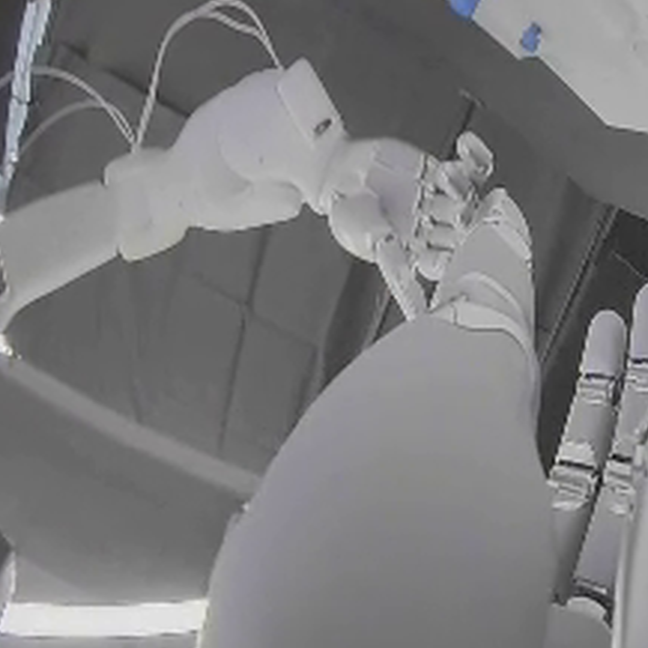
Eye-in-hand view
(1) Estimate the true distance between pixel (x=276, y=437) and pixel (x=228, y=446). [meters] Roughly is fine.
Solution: roughly 0.21 m
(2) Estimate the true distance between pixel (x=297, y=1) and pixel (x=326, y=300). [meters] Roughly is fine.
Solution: roughly 0.68 m
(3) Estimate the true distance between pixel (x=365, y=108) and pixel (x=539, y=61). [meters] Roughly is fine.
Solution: roughly 0.80 m
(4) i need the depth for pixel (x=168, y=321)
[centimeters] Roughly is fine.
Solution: roughly 135 cm
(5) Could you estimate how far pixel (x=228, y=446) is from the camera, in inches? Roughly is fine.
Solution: roughly 62 in
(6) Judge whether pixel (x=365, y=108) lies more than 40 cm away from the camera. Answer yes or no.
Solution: yes
